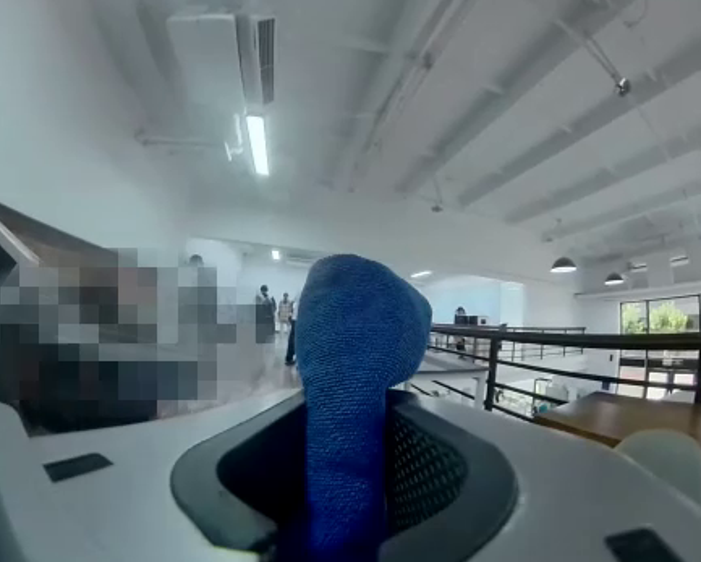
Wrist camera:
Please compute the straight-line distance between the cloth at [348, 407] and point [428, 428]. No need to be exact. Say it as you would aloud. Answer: three centimetres
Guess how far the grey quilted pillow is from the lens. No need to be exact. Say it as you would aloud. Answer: grey quilted pillow not found
